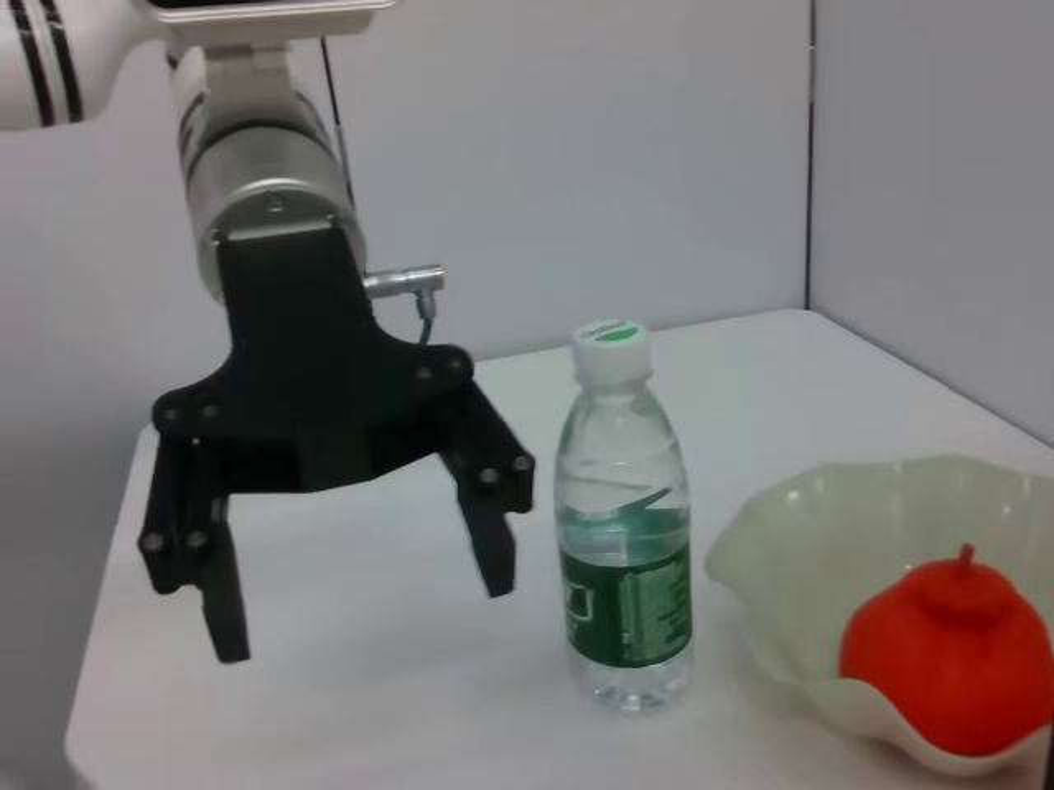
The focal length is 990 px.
is a 2.7cm opening between the fingers too small for the bottle? Yes.
Horizontally in the photo, is the path from the bottle to the fruit plate @ (817,543) to the right or to the left? right
